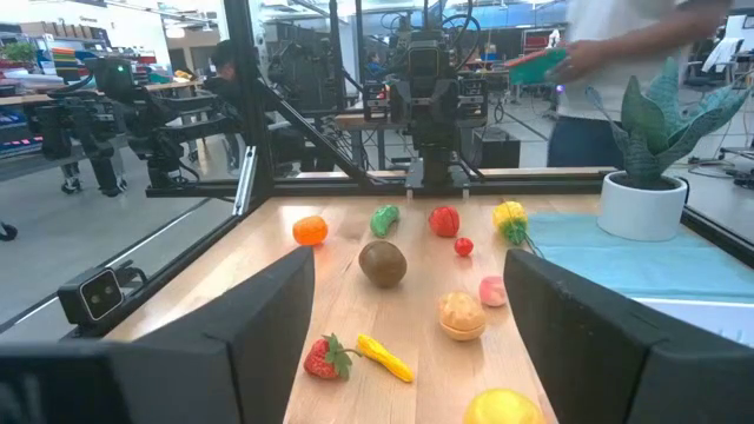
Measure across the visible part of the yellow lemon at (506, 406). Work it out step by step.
Physical size ~ 4.2 cm
Opposite edges: (469, 406), (536, 406)
Apparent size = 536 - 469 = 67 px
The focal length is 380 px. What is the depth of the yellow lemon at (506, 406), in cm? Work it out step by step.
Depth = focal length * physical size / apparent size = 380 * 4.2 / 67 = 23.8 cm
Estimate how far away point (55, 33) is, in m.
3.559
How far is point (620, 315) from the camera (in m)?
0.066
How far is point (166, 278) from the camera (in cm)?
49.5
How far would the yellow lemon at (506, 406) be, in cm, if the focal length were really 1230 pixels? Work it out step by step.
Depth = focal length * physical size / apparent size = 1230 * 4.2 / 67 = 77.1 cm
